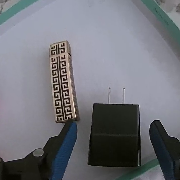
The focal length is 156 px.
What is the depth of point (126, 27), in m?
0.17
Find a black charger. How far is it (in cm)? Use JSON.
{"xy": [114, 134], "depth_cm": 11.3}
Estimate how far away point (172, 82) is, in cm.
15.2
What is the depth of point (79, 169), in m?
0.13
